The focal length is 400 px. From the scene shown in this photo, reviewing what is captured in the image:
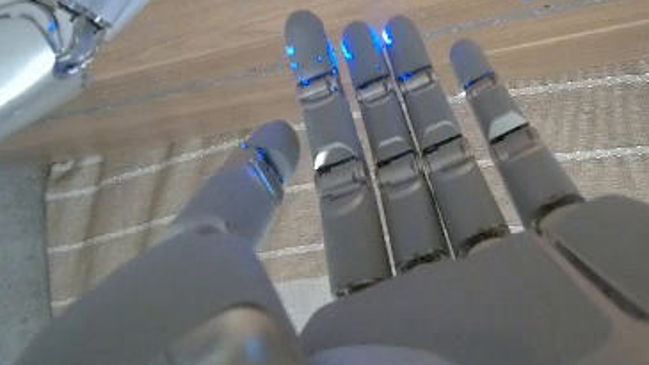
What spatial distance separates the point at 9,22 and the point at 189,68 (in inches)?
13.72

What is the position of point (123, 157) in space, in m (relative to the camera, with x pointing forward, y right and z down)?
(0.943, -0.412, -0.052)

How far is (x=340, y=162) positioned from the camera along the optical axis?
11.2cm

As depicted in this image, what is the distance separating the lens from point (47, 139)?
79.4 cm

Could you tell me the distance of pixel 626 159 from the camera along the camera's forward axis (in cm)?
54.1

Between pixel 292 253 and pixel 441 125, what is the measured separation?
0.695m

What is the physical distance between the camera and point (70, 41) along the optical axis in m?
0.156

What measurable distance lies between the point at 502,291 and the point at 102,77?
0.535 metres

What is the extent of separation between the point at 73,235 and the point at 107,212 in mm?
103

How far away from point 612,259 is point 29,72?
0.176m

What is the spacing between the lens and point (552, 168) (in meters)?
0.094

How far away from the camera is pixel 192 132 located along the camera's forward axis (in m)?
0.809

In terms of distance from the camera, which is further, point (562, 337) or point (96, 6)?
point (96, 6)

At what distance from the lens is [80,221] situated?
0.992 m

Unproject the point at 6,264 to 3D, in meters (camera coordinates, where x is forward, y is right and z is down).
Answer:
(0.968, -0.634, 0.150)

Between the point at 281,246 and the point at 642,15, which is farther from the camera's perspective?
the point at 281,246

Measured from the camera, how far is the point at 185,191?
0.882m

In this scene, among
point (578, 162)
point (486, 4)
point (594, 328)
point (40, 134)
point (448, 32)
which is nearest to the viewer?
point (594, 328)

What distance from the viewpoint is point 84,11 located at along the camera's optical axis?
0.155 metres

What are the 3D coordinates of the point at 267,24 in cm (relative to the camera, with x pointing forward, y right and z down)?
(37.9, -4.9, -13.5)

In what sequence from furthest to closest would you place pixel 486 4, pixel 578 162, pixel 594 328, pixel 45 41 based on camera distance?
pixel 578 162 → pixel 486 4 → pixel 45 41 → pixel 594 328

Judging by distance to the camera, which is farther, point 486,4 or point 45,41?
point 486,4

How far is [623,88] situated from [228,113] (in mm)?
634
